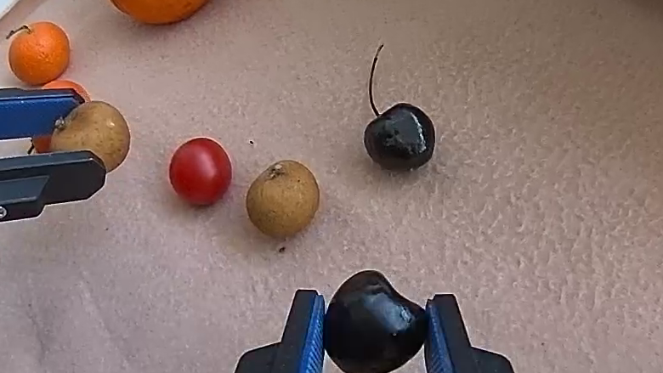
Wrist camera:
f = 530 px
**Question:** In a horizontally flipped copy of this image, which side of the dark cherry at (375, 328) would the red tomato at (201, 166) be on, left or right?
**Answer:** right

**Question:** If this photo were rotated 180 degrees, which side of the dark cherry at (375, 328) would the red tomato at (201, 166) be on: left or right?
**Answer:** right

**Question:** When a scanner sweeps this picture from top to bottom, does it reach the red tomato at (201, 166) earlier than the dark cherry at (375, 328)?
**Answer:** yes

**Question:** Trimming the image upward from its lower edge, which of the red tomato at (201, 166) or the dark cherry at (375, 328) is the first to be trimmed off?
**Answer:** the dark cherry

